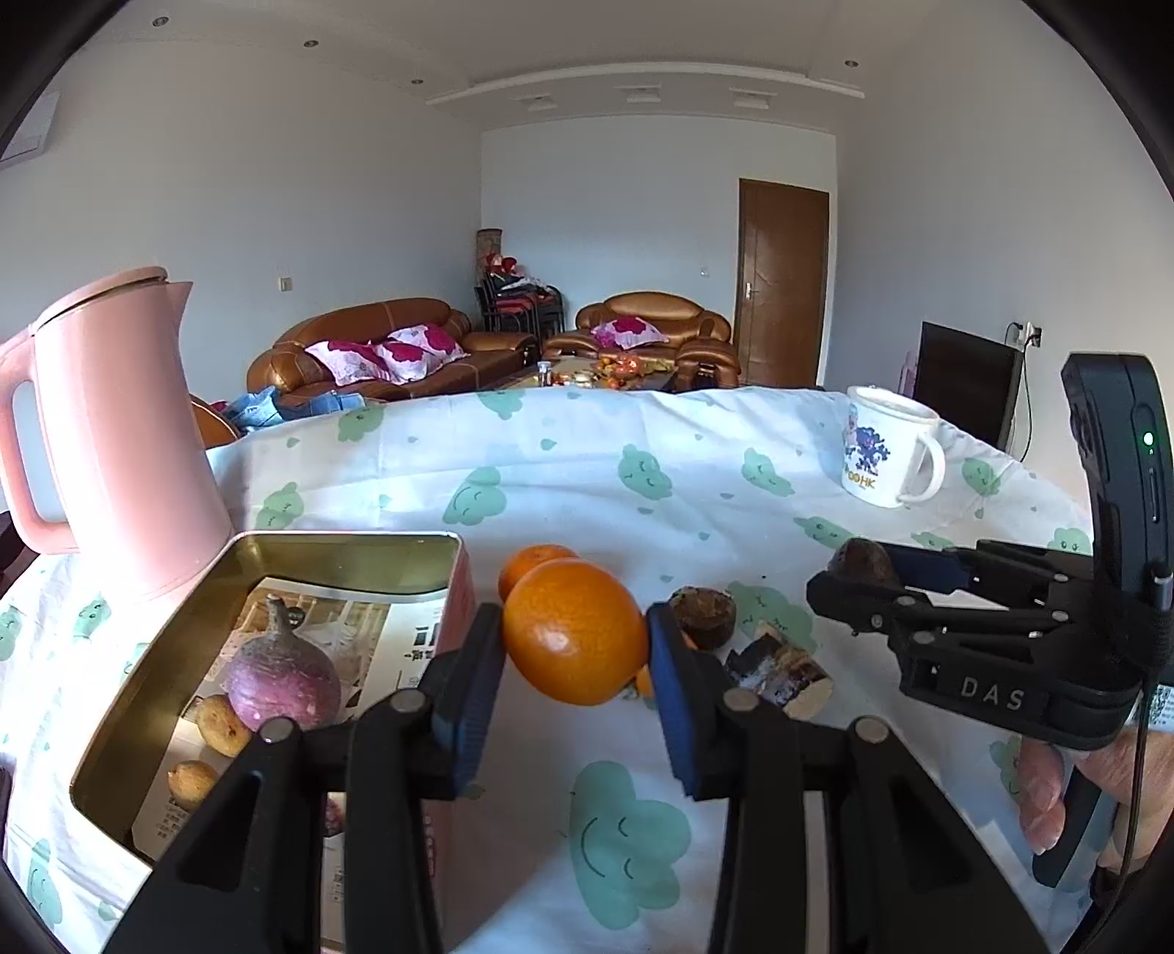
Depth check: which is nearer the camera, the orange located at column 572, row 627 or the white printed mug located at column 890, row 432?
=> The orange.
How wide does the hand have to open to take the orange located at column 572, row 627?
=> ~3.8 centimetres.
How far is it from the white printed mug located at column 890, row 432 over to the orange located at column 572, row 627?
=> ~36.6 centimetres.
